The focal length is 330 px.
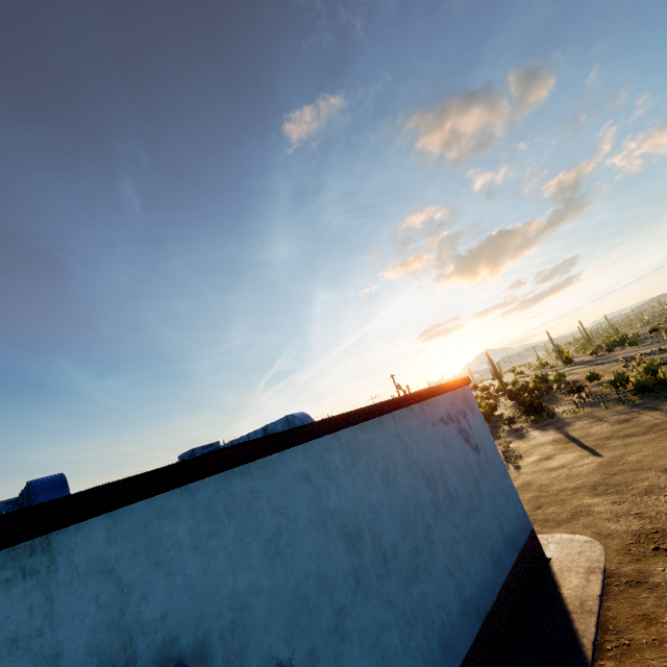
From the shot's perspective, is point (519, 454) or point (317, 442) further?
point (519, 454)

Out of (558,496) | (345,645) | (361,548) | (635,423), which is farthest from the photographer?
(635,423)

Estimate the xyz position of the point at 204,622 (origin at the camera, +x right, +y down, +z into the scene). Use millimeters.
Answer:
(-1297, 2913, 3359)

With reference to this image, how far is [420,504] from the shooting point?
6305 mm

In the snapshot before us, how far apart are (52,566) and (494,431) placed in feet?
107

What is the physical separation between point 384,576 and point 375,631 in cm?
65

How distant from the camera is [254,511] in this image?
4168 millimetres

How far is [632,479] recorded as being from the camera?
11531 mm

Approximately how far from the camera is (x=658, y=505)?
942 cm

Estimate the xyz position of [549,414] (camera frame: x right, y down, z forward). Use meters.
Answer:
(17.44, 6.51, 26.89)

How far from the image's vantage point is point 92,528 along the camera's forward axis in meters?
3.09

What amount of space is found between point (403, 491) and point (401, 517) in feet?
1.49

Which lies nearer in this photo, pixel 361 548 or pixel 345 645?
pixel 345 645

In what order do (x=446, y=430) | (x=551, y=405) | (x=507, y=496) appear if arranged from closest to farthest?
1. (x=446, y=430)
2. (x=507, y=496)
3. (x=551, y=405)

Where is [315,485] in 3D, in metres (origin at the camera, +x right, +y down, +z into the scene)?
(-0.27, 2.24, 4.92)

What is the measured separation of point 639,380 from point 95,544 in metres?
31.5

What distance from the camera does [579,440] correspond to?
1866cm

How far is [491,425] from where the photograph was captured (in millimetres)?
33094

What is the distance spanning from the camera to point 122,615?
9.80 ft

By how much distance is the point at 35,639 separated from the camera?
261 cm

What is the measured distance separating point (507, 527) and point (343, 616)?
18.3 ft

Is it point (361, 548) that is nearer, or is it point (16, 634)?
point (16, 634)

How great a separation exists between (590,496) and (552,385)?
38928 mm
